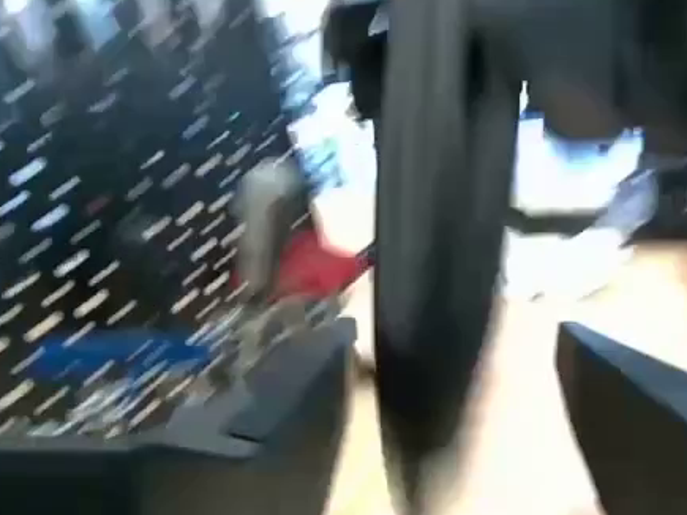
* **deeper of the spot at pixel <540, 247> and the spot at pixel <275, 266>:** the spot at pixel <540, 247>
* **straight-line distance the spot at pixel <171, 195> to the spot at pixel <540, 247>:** 44 centimetres
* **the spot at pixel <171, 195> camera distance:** 33 centimetres
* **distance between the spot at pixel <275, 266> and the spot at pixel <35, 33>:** 17 centimetres
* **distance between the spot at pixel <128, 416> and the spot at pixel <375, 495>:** 16 centimetres
